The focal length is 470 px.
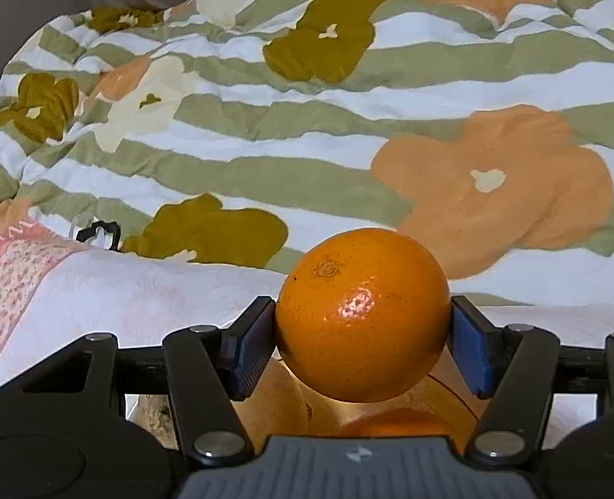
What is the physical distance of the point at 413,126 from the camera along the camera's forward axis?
60.3 cm

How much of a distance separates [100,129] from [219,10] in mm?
468

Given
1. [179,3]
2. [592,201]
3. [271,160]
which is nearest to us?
[592,201]

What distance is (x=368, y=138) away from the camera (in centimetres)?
60.8

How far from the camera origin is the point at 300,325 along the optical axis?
0.13 meters

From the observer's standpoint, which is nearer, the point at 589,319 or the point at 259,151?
the point at 589,319

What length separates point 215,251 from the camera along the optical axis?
59.6 centimetres

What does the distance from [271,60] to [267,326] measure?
2.629ft

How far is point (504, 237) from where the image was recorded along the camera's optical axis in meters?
0.45

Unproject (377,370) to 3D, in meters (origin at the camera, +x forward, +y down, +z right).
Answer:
(0.124, 0.033, 0.018)

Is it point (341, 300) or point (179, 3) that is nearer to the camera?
point (341, 300)

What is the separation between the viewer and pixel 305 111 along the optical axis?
70.6cm

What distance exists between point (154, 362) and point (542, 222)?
0.44 m

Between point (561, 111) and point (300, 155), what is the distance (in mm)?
343

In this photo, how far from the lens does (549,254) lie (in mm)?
429

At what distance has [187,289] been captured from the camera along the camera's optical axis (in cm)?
31.8

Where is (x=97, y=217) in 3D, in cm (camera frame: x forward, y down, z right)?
(74.8, -4.6, -35.3)

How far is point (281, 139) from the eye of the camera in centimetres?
68.6

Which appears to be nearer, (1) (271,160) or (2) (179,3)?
(1) (271,160)

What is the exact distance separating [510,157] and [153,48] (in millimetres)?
1046

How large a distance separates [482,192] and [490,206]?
2.3cm

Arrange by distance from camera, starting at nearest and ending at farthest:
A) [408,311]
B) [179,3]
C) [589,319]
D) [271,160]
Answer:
[408,311]
[589,319]
[271,160]
[179,3]

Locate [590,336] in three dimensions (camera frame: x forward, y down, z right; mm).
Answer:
(199, 46, 134)
